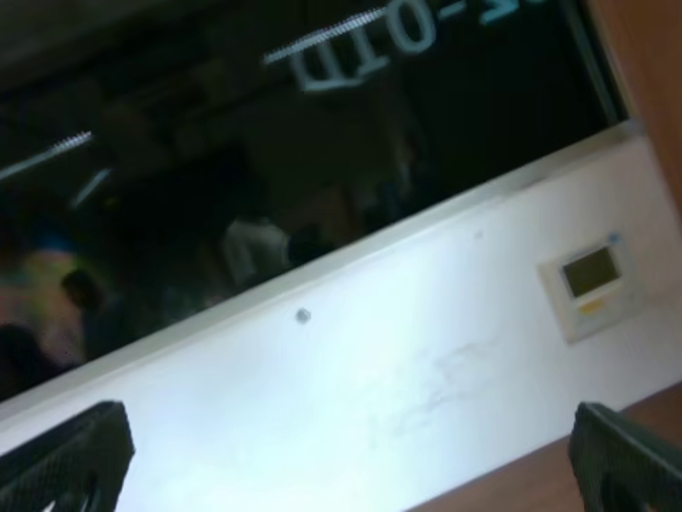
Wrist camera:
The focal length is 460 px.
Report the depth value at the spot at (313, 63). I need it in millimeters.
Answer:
I'd say 669 mm.
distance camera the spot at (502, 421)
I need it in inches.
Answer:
26.7 in.
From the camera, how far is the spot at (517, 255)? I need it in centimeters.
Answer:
Around 65.8 cm.
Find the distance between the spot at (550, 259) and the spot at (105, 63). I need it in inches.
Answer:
Straight line: 27.4 in.
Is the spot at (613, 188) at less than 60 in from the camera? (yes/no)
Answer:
yes
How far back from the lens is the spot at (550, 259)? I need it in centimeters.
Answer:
About 65.9 cm from the camera.
